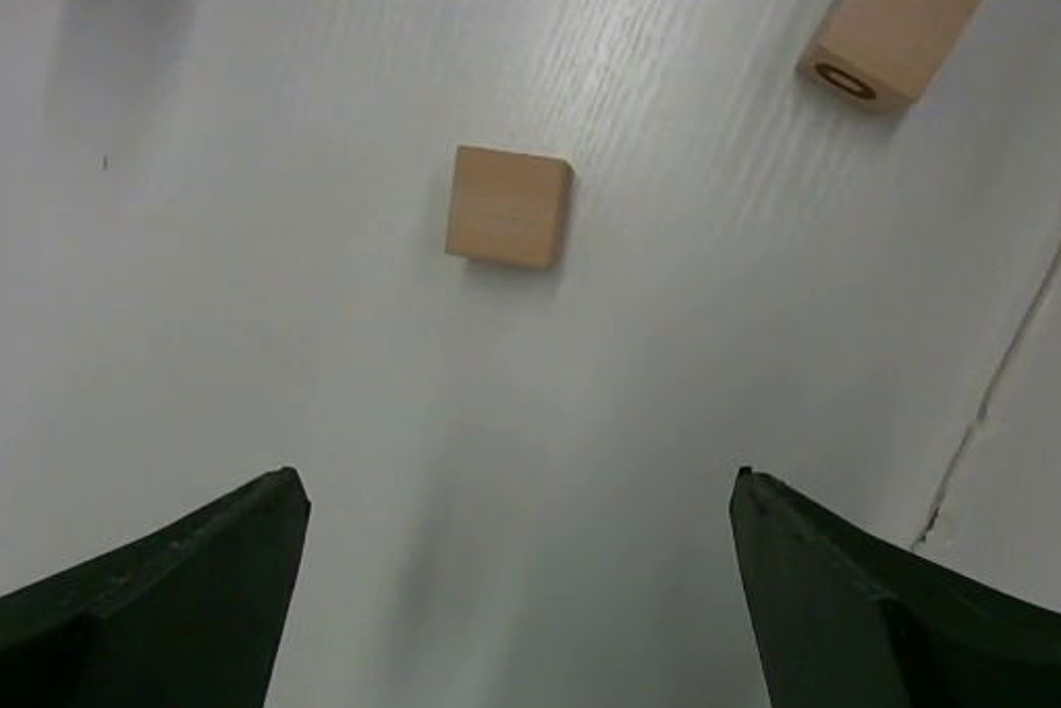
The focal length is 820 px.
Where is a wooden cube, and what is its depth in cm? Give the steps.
Location: (902, 11)
Edge pixels: (835, 0), (941, 62)
Span in pixels = √((941 - 835)² + (62 - 0)²) = 123 px
Real span ≈ 3.1 cm
Depth = focal length × real span / span in pixels = 820 × 3.1 / 123 = 20.7 cm
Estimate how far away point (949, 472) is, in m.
0.247
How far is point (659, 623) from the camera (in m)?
0.268
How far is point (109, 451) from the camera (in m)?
0.279
